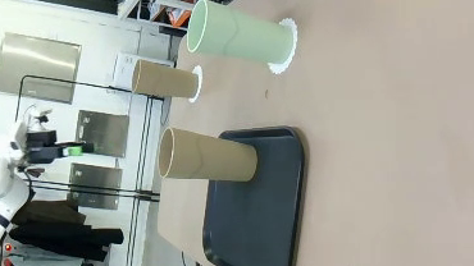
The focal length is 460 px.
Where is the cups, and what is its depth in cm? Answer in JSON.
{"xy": [236, 37], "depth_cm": 68.8}
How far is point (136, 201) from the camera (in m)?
4.707
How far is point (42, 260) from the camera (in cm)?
425.9
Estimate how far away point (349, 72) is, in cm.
58.2
